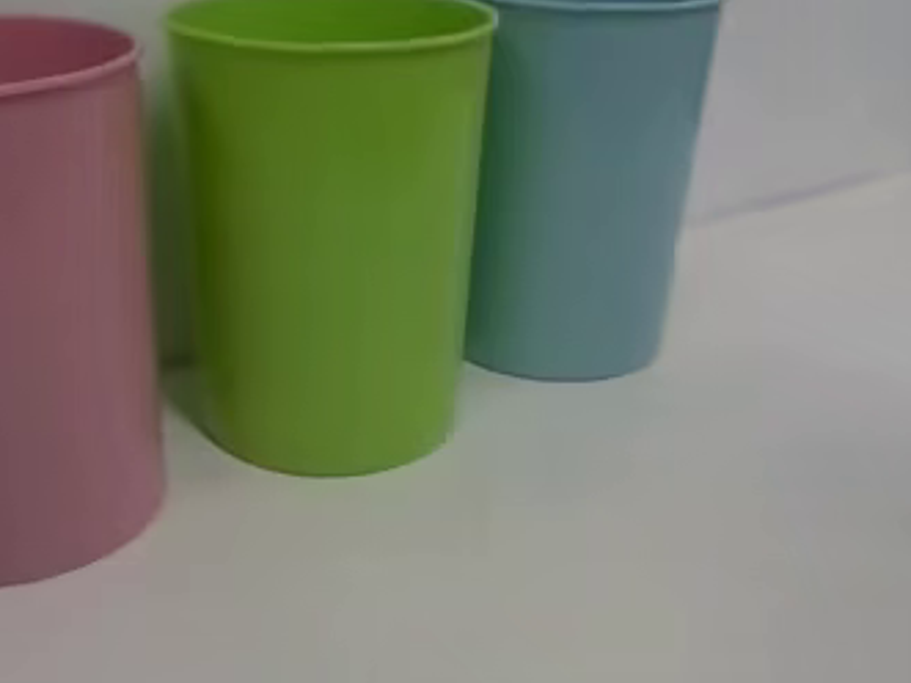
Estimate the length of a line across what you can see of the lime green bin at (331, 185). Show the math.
Physical size ≈ 14.1 cm
Edge pixels: (194, 231), (472, 231)
Apparent size = 472 − 194 = 278 px
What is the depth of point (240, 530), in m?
0.537
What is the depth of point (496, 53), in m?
0.580
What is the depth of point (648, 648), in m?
0.464
